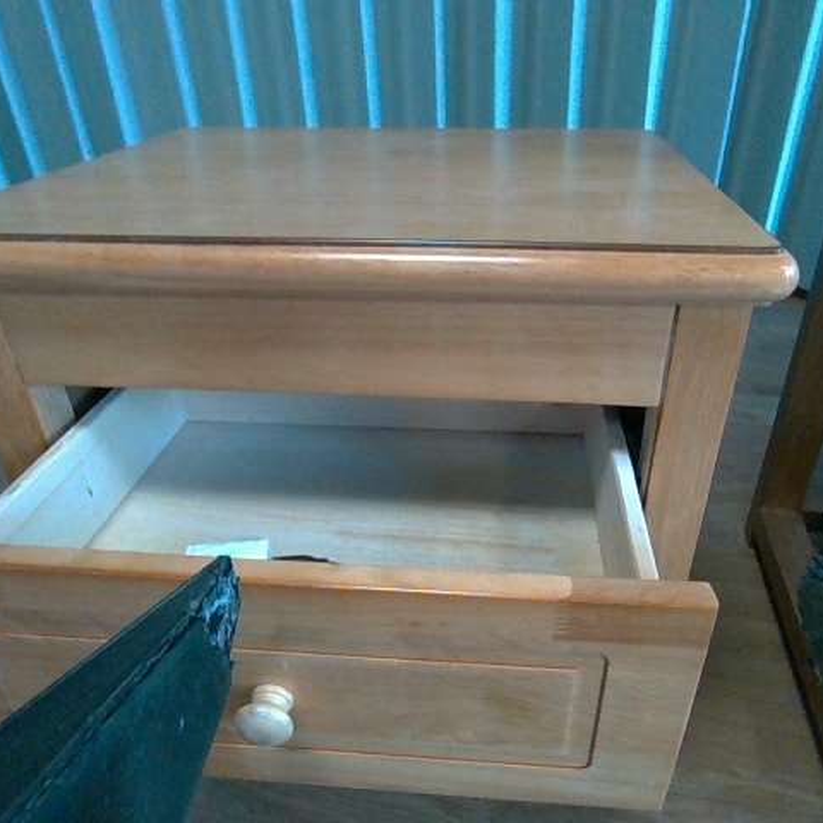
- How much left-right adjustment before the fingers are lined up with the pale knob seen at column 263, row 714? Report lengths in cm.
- 8.8 centimetres to the left or so.
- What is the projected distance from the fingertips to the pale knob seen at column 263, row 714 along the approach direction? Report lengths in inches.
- It's 4.4 inches.
